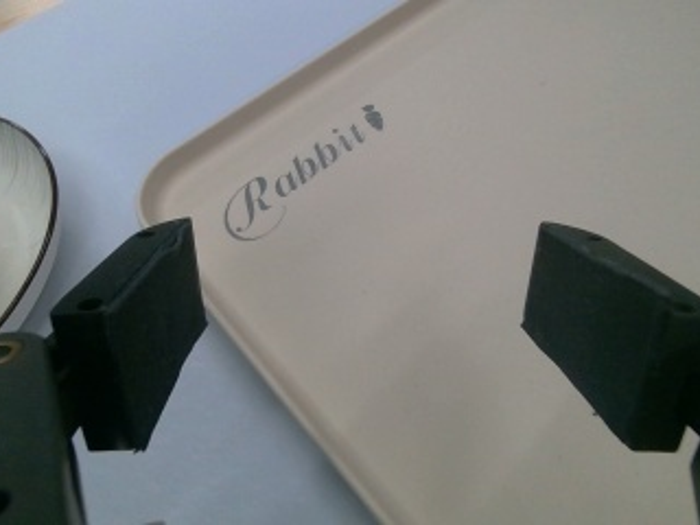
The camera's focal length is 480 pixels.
<question>Of the surface at <173, 47> and the surface at <410, 368>, which lies nearer to the camera? Tell me briefly.</question>
<answer>The surface at <410, 368> is the nearer one.</answer>
<question>Looking at this photo, what's the depth of the surface at <197, 405>? Tell me briefly.</question>
<answer>Around 0.177 m.</answer>
<question>Between the surface at <558, 451> and the surface at <38, 173>, which is further from where the shot was taken? Tell me briefly.</question>
<answer>I think the surface at <38, 173>.</answer>
<question>whats closer to the camera the surface at <375, 488> or the surface at <329, 138>
Tell me briefly.</question>
<answer>the surface at <375, 488></answer>
